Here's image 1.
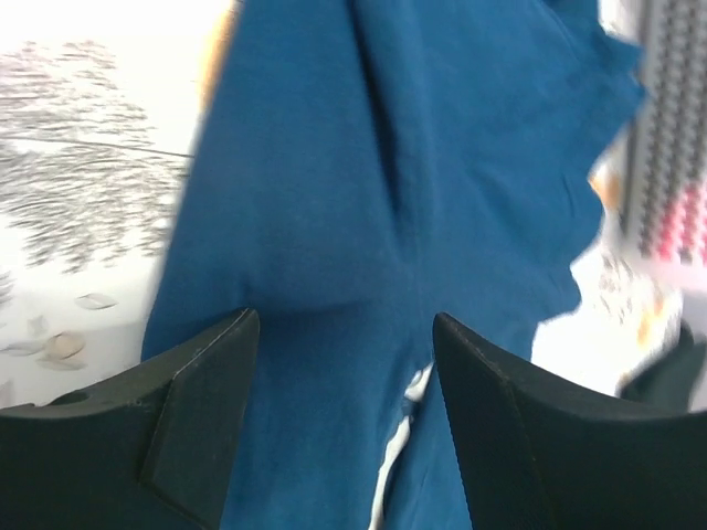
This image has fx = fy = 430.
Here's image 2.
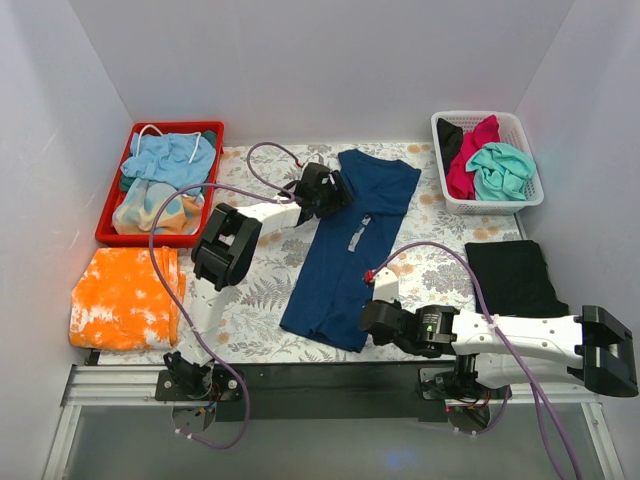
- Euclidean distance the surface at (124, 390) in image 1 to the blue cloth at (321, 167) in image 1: 0.105m
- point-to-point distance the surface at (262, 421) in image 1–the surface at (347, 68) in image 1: 0.136m
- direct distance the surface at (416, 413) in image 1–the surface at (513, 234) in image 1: 0.109m
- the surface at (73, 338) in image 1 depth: 0.121m
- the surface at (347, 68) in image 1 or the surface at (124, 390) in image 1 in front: the surface at (124, 390) in image 1
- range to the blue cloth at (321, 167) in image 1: 0.159m
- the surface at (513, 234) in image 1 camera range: 0.235m
